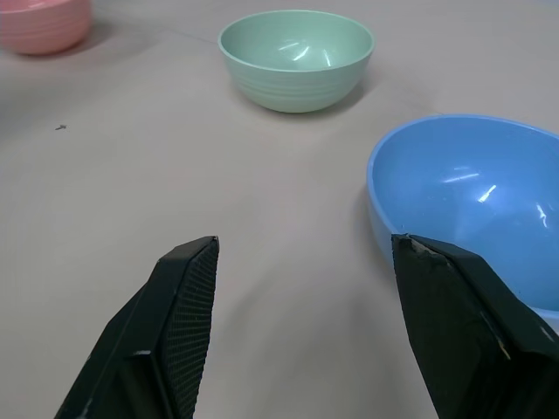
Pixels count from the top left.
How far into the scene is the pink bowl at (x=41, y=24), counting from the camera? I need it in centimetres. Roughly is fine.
34 cm

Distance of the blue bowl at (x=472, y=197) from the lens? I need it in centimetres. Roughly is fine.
22 cm

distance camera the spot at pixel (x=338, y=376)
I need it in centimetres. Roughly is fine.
15 cm

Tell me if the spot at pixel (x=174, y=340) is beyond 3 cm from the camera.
yes

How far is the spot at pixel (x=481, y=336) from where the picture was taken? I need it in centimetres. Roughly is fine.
6 cm

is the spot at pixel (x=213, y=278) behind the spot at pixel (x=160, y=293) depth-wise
yes

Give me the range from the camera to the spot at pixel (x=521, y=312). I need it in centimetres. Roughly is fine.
6 cm

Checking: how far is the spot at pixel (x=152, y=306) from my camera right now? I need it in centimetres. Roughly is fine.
6 cm

